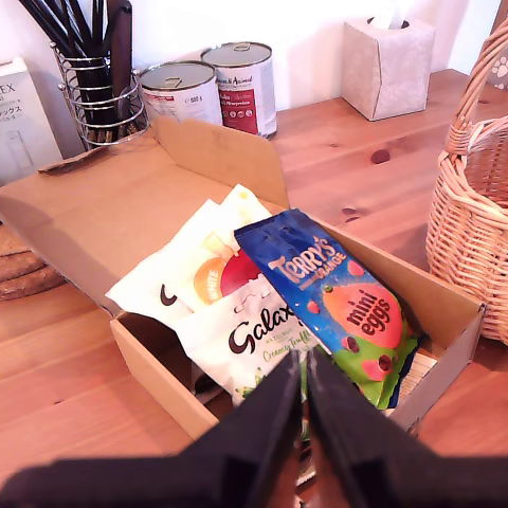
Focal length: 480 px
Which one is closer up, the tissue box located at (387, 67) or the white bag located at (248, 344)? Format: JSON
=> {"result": "white bag"}
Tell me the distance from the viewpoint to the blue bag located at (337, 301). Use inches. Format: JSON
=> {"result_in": 14.1}
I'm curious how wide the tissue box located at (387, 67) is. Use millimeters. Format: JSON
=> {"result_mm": 148}
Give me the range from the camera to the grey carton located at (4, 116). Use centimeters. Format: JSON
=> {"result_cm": 57.1}
